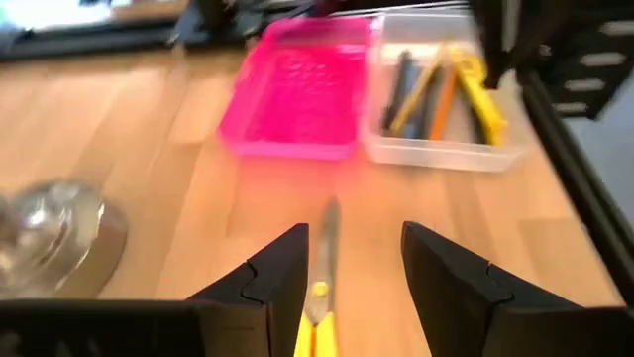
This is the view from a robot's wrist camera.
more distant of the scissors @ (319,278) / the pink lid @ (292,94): the pink lid
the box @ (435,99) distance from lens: 0.327 m
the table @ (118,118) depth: 0.388 m
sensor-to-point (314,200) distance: 0.286 m
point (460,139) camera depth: 0.301 m
